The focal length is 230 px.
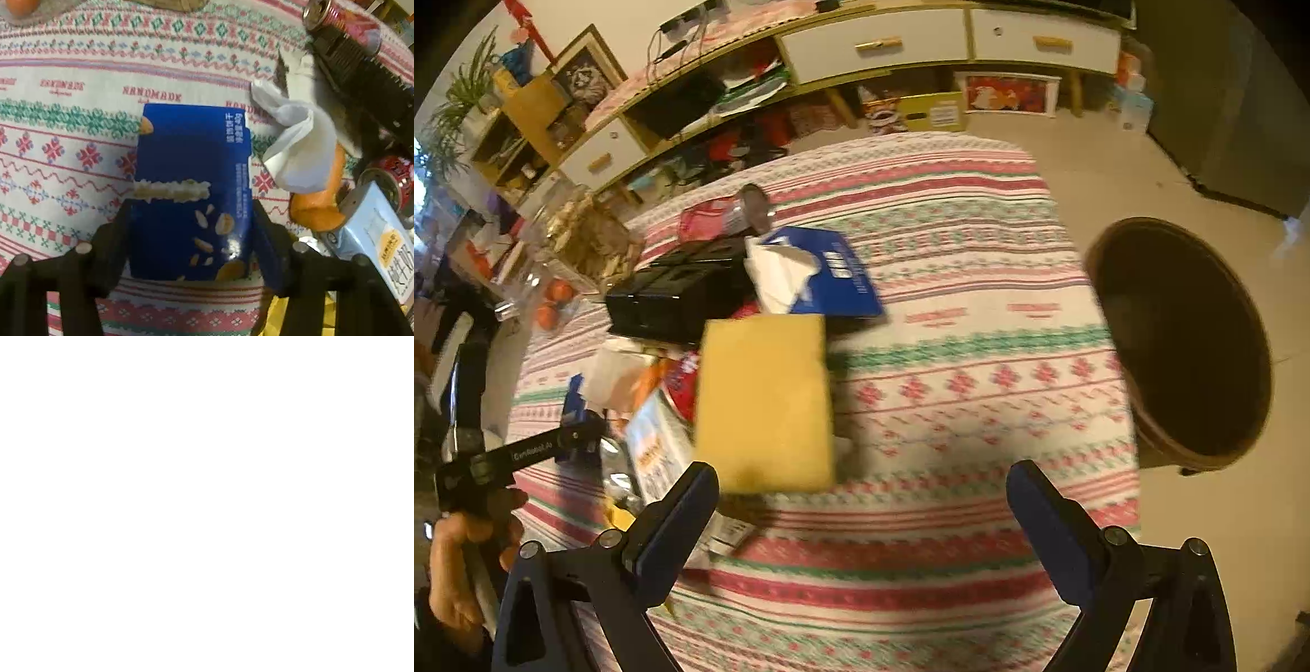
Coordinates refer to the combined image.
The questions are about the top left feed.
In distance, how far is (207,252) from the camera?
9.9cm

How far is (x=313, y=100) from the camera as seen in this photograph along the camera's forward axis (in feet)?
0.434

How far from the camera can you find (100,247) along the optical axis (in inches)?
2.92

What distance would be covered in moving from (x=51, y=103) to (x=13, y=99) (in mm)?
41

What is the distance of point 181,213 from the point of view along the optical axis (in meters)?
0.102

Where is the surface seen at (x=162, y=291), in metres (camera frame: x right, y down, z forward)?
(-0.025, 0.076, 0.120)

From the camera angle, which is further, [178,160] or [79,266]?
[178,160]

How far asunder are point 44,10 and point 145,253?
0.233 m

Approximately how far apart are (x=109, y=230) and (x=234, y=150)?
69mm

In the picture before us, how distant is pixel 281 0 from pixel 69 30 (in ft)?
0.695

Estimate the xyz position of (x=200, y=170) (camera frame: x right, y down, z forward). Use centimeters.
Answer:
(-0.3, 0.1, 10.7)

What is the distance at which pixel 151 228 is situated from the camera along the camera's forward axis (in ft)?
0.325

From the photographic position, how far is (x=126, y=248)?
9.1 cm

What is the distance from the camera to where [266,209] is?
14.1cm

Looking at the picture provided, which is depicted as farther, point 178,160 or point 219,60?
point 219,60

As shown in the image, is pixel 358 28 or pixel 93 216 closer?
pixel 93 216

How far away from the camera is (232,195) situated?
0.348 ft
